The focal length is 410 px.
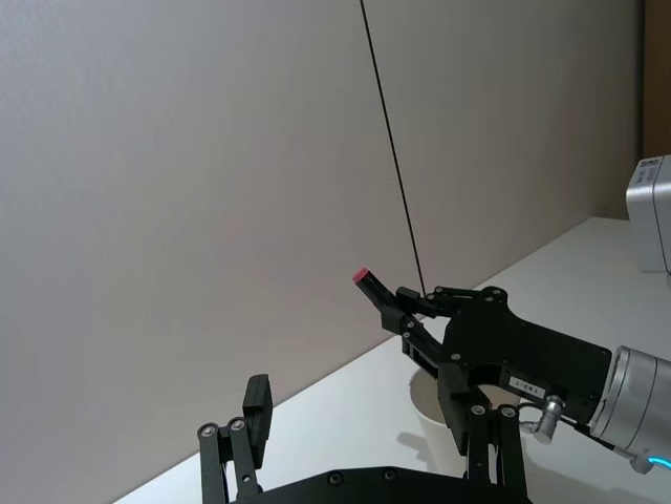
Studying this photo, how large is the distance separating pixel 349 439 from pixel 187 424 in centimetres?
22.0

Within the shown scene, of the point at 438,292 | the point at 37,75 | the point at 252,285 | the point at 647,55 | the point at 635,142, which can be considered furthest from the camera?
the point at 635,142

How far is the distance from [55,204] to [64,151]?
53 millimetres

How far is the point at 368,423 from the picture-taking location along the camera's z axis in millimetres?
490

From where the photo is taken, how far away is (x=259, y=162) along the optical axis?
19.87 inches

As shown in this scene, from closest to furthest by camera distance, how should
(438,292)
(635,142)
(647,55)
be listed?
(438,292) → (647,55) → (635,142)

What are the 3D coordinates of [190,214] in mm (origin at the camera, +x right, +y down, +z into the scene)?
(-168, -45, 479)

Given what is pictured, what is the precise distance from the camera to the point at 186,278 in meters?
0.495

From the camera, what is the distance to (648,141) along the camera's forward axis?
2.811 ft

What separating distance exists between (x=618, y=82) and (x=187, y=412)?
979 mm

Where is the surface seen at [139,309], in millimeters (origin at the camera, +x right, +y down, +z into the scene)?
(-226, 64, 476)

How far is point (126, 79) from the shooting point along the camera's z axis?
1.363ft

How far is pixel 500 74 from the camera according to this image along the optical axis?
66.2 centimetres

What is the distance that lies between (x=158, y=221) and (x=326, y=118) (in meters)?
0.244

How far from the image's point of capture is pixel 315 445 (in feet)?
1.573

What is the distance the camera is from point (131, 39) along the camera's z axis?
0.410 m

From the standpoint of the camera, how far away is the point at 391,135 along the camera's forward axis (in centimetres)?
58.9

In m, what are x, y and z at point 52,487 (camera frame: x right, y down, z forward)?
(-0.323, 0.268, 0.469)

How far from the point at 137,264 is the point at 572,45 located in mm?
796

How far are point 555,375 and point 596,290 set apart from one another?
1.527 feet

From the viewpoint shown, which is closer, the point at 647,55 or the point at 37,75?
the point at 37,75

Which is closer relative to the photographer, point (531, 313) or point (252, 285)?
point (252, 285)

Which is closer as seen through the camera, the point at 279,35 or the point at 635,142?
the point at 279,35
